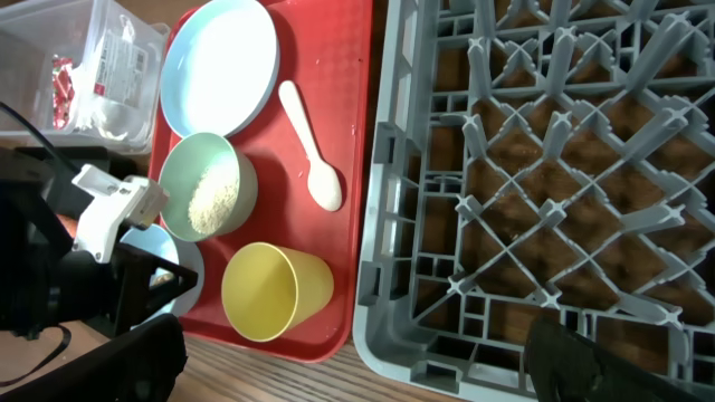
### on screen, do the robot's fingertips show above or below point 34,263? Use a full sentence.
In the image, the robot's fingertips are below point 34,263.

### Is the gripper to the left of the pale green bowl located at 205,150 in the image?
No.

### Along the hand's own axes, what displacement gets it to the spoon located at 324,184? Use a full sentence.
Using the gripper's own axes, the move from the fingertips to the spoon located at 324,184 is 1.2in to the left, 2.6in down and 10.4in forward.

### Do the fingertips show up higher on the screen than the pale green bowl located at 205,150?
No.

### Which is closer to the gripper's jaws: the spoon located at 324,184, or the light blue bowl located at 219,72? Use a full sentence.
Considering the spoon located at 324,184 and the light blue bowl located at 219,72, the one nearest the gripper tips turns out to be the spoon.

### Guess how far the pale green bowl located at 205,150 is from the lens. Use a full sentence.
The scene depth at the pale green bowl located at 205,150 is 16.1in.

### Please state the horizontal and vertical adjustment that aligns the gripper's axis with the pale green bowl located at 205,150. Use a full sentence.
Aligning the claw with the pale green bowl located at 205,150 in gripper coordinates takes 6.7in to the left and 1.9in down.

